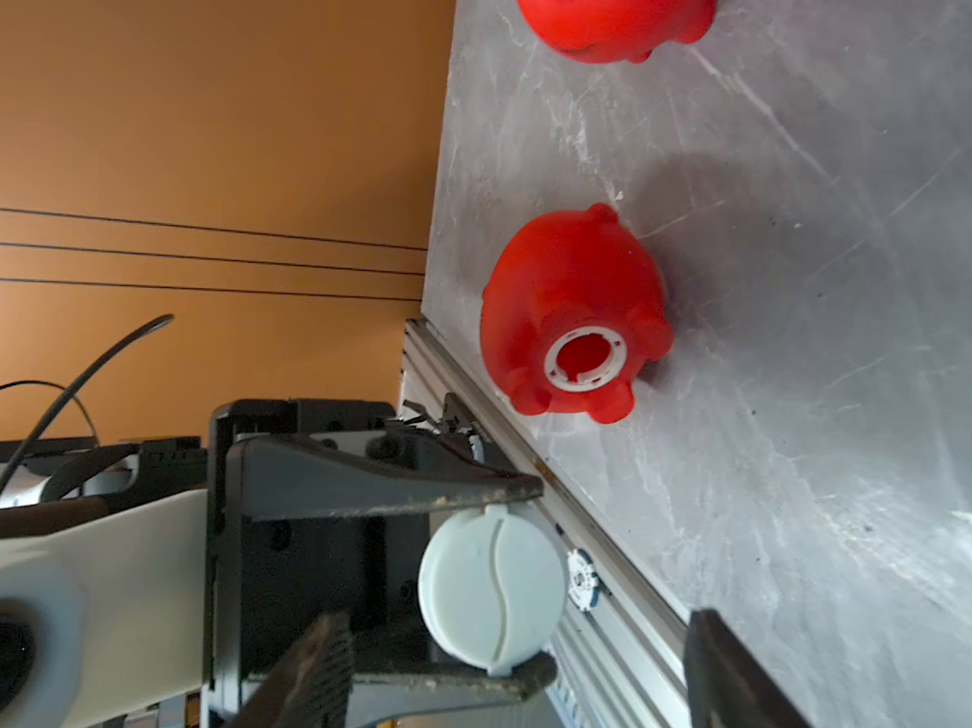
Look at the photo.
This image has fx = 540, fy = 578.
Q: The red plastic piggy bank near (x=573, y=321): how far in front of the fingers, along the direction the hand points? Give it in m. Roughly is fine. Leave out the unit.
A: 0.18
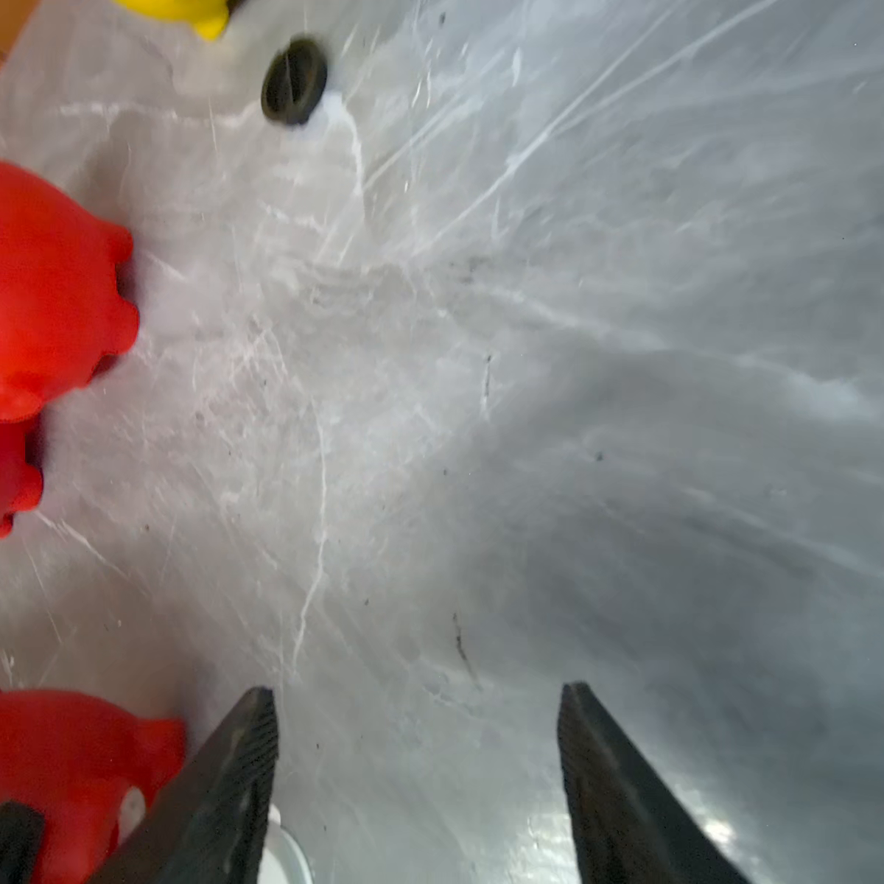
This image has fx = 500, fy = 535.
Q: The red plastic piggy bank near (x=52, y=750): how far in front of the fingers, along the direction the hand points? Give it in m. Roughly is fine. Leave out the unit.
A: 0.04
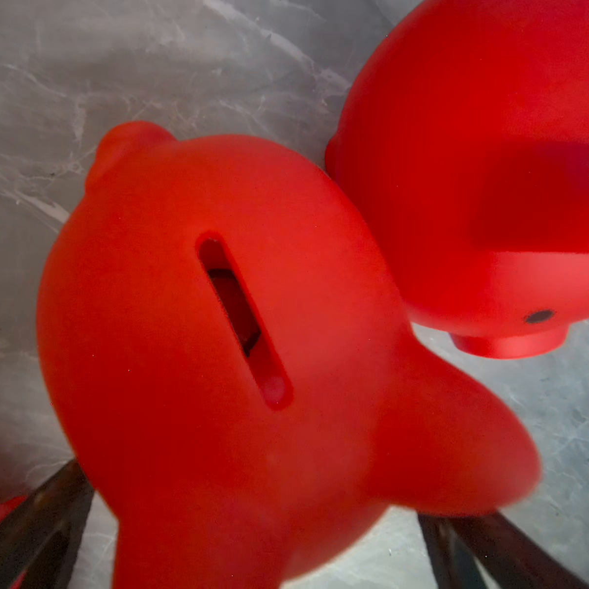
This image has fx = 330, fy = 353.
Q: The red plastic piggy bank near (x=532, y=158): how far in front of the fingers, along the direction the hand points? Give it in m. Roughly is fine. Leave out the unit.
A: 0.02
